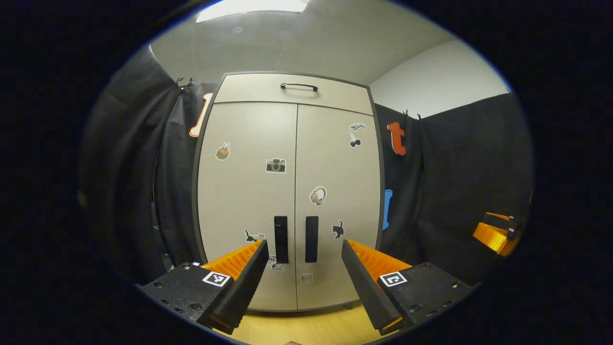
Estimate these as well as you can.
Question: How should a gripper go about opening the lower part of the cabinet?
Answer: Grip a black door handle and pull gently.

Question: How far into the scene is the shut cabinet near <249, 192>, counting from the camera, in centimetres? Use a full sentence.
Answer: The shut cabinet near <249, 192> lies at roughly 34.4 cm from the camera.

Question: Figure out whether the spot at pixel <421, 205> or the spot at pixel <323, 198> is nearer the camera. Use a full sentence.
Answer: Of the spot at pixel <323, 198> and the spot at pixel <421, 205>, the lower depth value goes to the spot at pixel <323, 198>.

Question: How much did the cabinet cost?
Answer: Can't tell; the photo doesn't show its price.

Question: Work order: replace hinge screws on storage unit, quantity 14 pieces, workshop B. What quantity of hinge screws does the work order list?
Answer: 14 pieces

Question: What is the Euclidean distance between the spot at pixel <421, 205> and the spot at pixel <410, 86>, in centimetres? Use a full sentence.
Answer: The distance separating the spot at pixel <421, 205> and the spot at pixel <410, 86> is roughly 144.4 cm.

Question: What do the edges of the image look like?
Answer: Very dark, with a rounded fisheye border.

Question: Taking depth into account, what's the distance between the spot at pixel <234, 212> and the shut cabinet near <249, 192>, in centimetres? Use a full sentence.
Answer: A string stretched from the spot at pixel <234, 212> to the shut cabinet near <249, 192> would measure 6.7 cm.

